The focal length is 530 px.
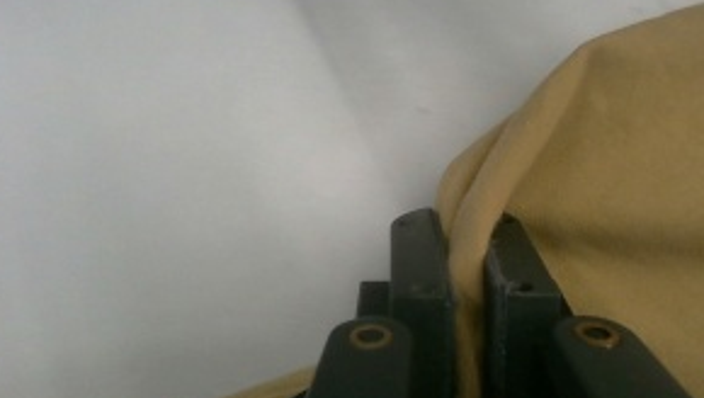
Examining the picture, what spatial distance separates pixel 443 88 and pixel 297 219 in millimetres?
51

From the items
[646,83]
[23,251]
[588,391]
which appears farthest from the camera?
[23,251]

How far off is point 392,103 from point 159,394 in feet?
0.29

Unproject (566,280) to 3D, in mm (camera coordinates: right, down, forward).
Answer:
(40, 15, 95)

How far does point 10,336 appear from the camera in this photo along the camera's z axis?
0.415 ft

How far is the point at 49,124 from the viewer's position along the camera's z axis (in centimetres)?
14.7

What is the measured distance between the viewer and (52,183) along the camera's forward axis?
14.0 centimetres

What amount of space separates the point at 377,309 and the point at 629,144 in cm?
6.5

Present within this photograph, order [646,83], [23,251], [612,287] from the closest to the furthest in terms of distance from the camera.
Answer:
[612,287]
[646,83]
[23,251]

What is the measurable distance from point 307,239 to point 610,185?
6.9 centimetres

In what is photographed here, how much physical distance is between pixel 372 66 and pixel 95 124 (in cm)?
7.4

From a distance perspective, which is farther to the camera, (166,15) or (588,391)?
(166,15)

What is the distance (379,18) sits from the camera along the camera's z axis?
14.9cm

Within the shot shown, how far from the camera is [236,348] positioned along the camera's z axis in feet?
0.39

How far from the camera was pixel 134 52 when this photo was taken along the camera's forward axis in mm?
153

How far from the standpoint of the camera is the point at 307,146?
137 mm

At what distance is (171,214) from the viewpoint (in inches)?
5.26

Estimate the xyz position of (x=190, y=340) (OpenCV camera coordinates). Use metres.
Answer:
(-0.036, 0.032, 0.122)

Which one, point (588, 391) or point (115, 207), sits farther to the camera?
point (115, 207)

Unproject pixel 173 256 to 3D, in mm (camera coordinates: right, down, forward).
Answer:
(-42, 14, 130)

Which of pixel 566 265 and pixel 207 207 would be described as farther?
pixel 207 207

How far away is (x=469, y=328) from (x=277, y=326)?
0.05 m

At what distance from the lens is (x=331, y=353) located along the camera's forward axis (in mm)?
66
